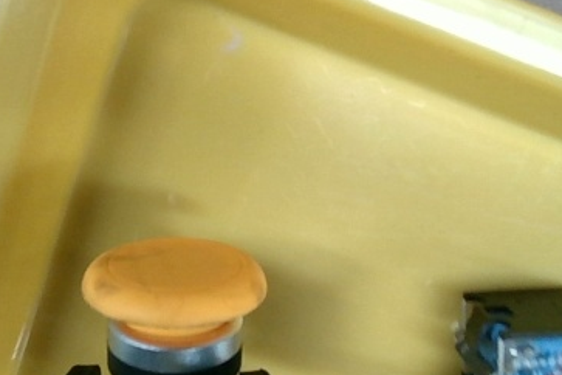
At what distance from the camera does the yellow-capped button appear? (in metres) A rough figure will do. Just the number. 0.12
What does the yellow-capped button measure across? (in metres) A rough figure will do. Just the number. 0.04
Quick one: depth of the yellow tray? (in metres) A rough figure will do. Just the number. 0.14
